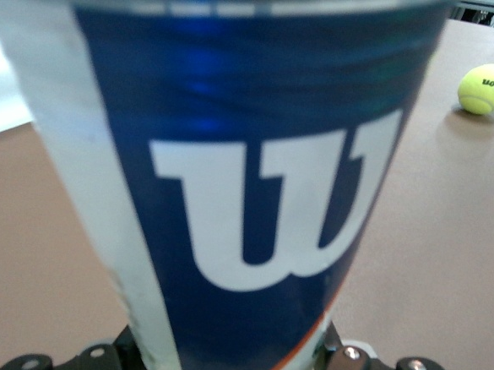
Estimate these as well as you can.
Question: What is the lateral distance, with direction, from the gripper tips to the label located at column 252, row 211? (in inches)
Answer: right 0.4

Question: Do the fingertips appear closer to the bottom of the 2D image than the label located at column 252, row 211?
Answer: yes

